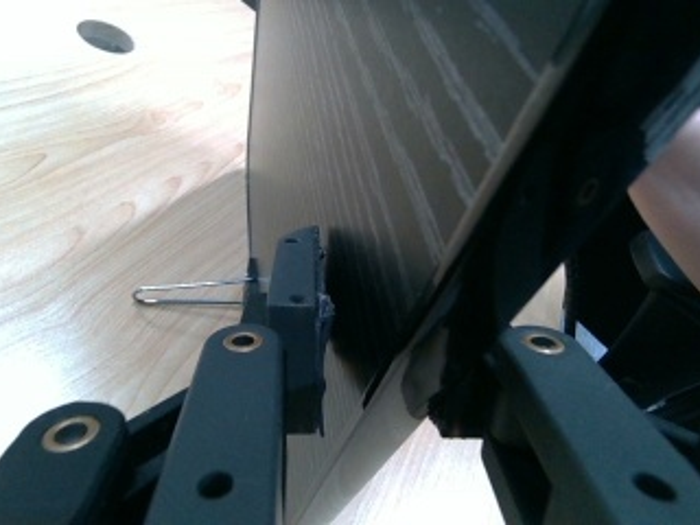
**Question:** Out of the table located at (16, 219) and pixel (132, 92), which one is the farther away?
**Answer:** pixel (132, 92)

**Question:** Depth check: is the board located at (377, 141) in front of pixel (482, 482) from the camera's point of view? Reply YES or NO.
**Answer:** YES

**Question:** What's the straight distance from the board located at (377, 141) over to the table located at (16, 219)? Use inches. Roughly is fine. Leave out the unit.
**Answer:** 11

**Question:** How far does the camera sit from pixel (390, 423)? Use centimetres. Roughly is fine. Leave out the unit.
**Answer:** 9

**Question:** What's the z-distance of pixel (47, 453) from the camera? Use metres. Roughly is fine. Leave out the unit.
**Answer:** 0.05

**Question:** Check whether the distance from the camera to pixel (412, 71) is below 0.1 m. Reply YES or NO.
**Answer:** YES

